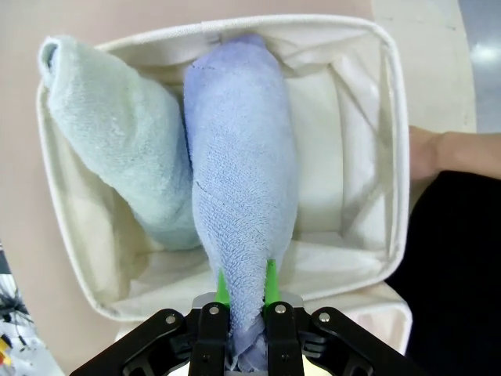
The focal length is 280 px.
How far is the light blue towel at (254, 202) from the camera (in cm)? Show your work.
Actual span ≈ 6.2 cm
Edge pixels: (193, 208), (297, 199)
Span in the image = √((297 - 193)² + (208 - 199)²) = 104 px
Depth = focal length × actual span / span in the image = 280 × 6.2 / 104 = 16.7 cm
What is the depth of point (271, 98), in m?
0.191
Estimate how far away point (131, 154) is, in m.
0.169
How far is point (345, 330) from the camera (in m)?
0.088
